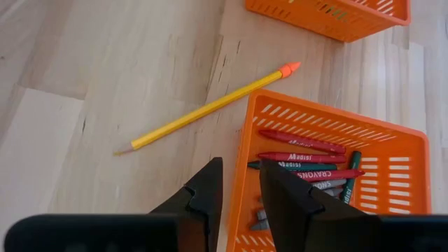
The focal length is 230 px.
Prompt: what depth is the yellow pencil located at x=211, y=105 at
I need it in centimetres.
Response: From where the picture was taken, the yellow pencil located at x=211, y=105 is about 19.4 cm away.

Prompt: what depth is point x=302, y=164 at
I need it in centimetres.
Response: From where the picture was taken, point x=302, y=164 is about 20.2 cm away.

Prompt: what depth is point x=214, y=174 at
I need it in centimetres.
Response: From where the picture was taken, point x=214, y=174 is about 8.5 cm away.

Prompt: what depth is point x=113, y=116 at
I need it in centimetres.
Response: From where the picture was taken, point x=113, y=116 is about 17.9 cm away.

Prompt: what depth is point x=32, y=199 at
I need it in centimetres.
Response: From where the picture was taken, point x=32, y=199 is about 15.6 cm away.

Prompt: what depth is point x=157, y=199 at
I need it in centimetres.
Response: From where the picture was taken, point x=157, y=199 is about 17.6 cm away.

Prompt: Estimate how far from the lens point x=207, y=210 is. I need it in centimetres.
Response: Point x=207, y=210 lies at roughly 6.1 cm from the camera.

